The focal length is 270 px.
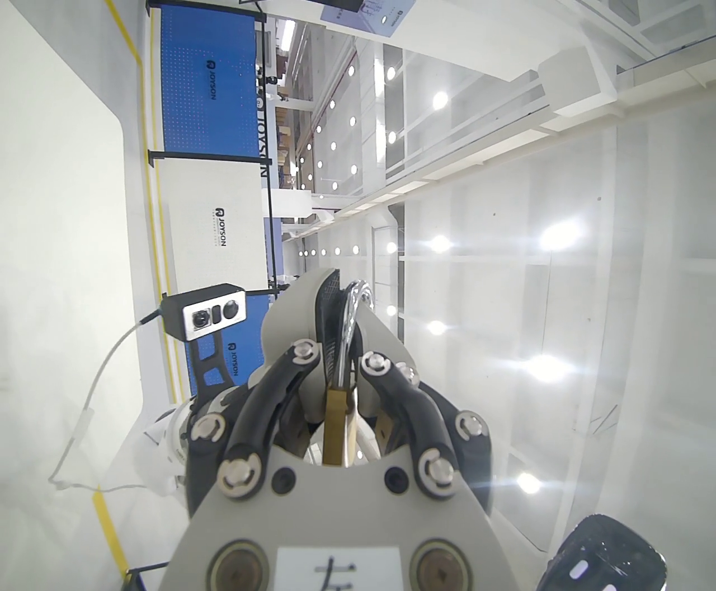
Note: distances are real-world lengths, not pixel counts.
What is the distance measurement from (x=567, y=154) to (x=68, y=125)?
6643 millimetres

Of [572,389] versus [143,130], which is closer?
[143,130]

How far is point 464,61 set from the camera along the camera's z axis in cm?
333.9

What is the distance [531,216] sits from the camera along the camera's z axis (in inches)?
215.23

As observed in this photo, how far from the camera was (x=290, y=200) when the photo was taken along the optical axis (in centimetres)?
973.6

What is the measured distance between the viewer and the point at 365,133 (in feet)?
30.136

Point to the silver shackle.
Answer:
[358, 297]

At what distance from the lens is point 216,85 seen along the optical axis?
2621mm

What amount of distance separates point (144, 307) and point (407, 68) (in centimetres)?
950.4

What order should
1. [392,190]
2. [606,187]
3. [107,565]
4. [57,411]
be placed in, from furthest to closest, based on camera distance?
[392,190], [606,187], [107,565], [57,411]

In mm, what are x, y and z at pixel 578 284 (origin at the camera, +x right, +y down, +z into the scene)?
(4320, -214, 4813)

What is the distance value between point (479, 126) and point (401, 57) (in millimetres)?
4117

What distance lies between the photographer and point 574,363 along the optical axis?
499.5 cm

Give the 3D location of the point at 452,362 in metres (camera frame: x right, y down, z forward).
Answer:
(3.027, 1.938, 7.651)

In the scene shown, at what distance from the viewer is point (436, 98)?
691.1 cm

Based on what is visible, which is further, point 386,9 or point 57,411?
point 386,9

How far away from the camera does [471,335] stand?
7073 millimetres

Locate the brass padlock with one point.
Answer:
(335, 431)

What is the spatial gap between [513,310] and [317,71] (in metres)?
11.240
